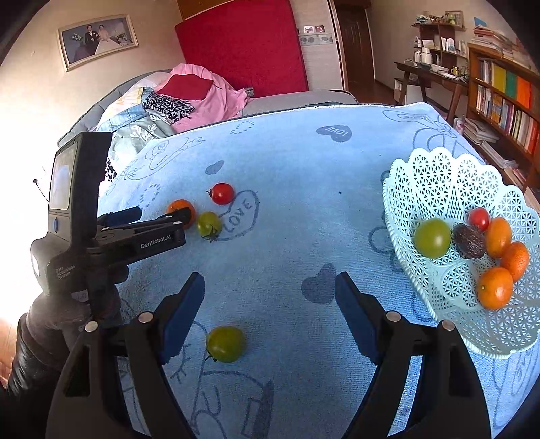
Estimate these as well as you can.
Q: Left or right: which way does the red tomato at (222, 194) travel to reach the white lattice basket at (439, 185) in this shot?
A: right
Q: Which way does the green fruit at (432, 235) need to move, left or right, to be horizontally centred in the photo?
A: left
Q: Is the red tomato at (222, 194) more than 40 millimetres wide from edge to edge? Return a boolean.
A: False
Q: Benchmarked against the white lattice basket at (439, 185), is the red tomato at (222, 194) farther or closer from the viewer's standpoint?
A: farther
